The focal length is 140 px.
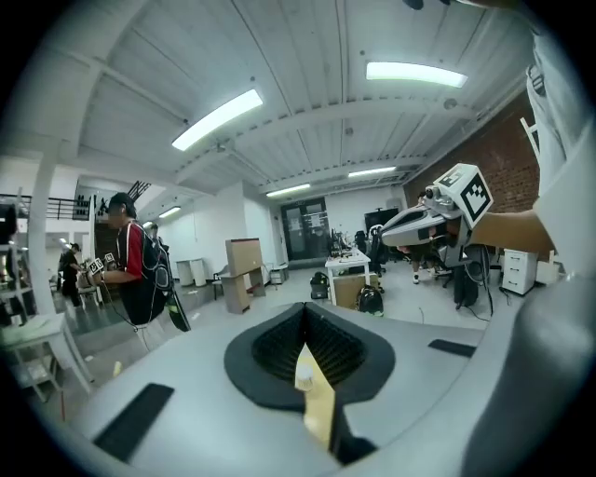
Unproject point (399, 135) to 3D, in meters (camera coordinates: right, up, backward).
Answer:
(2.002, 2.013, -2.125)

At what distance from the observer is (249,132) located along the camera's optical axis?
1.772 metres

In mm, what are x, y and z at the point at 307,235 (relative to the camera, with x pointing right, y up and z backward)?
(283, 0, -4882)

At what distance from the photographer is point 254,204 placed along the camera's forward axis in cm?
371.6

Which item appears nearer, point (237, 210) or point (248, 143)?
point (248, 143)

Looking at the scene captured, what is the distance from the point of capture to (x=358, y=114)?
56.48 inches

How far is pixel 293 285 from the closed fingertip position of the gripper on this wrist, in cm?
355.8

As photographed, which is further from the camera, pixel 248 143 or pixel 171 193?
pixel 171 193

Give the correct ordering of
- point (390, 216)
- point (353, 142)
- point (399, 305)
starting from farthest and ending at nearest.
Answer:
point (390, 216) > point (353, 142) > point (399, 305)

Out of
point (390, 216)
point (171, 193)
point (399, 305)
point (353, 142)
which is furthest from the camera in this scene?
point (390, 216)

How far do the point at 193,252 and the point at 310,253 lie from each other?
3771mm

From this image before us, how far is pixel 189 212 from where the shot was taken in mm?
3646

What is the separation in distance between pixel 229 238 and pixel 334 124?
10.880 feet

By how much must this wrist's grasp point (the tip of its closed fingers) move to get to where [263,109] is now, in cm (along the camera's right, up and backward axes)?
(-48.1, 168.2, -131.6)

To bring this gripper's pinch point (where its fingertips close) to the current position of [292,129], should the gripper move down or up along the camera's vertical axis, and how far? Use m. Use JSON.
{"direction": "up", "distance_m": 1.492}

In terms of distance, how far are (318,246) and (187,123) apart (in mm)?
4527

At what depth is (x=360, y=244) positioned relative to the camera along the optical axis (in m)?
4.366

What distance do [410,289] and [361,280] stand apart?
1.144 meters

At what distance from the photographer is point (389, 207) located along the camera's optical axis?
4442 mm

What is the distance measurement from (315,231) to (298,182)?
6.011 feet

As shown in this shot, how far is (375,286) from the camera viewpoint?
1.774m

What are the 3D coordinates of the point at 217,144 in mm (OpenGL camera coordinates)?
(-1102, 1214, -1537)

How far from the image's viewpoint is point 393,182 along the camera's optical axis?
13.748ft

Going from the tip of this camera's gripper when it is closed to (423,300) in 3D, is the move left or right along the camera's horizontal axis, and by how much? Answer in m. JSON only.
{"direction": "right", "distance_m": 1.841}

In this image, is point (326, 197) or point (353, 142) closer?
point (353, 142)

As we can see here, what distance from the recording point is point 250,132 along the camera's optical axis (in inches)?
69.64

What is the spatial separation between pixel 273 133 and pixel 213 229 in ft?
9.479
